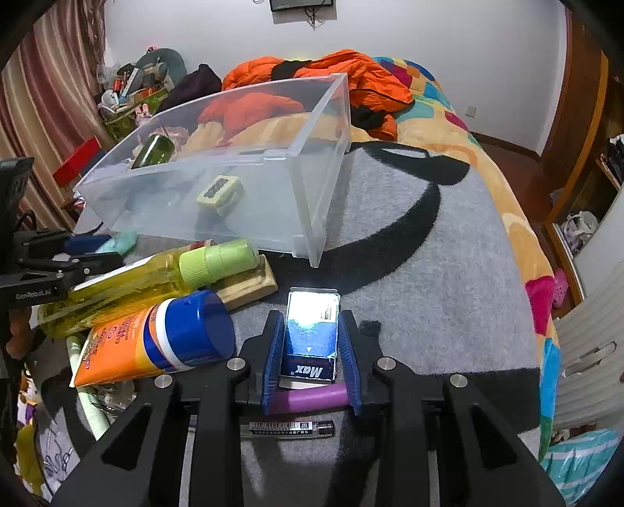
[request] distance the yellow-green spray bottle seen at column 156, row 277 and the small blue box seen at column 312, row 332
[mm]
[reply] 93 millimeters
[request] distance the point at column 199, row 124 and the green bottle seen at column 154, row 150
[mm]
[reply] 63 millimeters
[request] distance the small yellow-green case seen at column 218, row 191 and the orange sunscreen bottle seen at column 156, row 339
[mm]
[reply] 82 millimeters
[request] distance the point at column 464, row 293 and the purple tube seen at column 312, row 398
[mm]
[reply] 104 millimeters
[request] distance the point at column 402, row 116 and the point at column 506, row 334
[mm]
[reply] 667 millimeters
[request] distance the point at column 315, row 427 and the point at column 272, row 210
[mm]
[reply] 109 millimeters
